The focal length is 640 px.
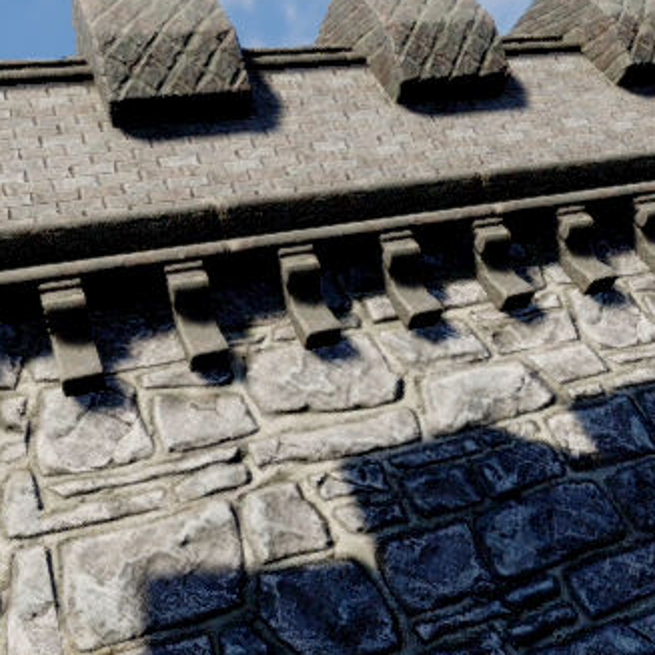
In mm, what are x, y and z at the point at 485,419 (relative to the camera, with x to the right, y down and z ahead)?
(1316, 808, 5430)

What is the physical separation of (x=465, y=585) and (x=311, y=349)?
231cm

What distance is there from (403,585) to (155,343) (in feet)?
9.08

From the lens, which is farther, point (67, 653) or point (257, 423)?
point (257, 423)

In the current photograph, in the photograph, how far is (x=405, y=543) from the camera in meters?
4.52

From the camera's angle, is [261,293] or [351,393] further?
[261,293]

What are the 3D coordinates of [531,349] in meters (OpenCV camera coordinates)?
(1.86, 0.25, 6.08)

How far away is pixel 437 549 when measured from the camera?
4532 mm

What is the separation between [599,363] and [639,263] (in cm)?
167

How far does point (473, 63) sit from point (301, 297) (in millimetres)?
3591

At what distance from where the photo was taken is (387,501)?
472 centimetres

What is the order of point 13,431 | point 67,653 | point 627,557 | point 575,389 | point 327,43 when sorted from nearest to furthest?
point 67,653
point 13,431
point 627,557
point 575,389
point 327,43

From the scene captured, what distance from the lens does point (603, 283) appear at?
6681 millimetres

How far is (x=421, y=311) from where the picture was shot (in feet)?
19.2

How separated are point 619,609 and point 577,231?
3775mm

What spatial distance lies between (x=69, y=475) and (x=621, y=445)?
14.7 ft

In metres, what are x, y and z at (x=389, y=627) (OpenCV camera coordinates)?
(0.42, 2.03, 4.07)

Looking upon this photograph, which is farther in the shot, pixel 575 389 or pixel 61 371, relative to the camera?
pixel 575 389

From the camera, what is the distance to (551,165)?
7092 mm

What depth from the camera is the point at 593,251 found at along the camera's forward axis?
23.7ft

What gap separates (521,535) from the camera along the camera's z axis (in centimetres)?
475

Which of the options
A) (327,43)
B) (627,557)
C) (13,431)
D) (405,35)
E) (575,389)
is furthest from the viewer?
(327,43)

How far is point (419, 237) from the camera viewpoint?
6.40m
